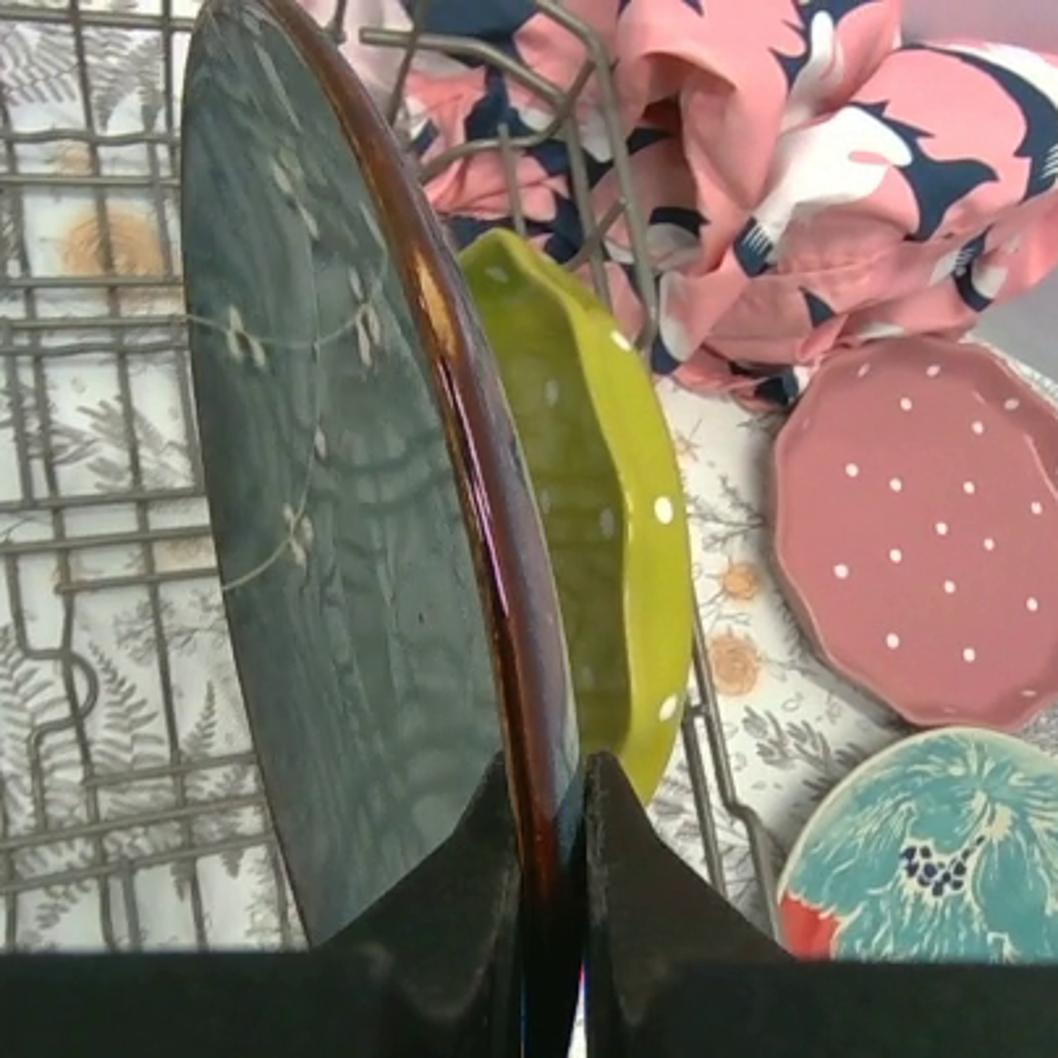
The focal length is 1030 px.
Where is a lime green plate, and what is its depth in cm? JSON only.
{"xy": [587, 417], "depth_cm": 24.3}
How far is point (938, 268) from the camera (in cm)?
43.4
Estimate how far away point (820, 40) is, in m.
0.364
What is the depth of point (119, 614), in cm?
37.2
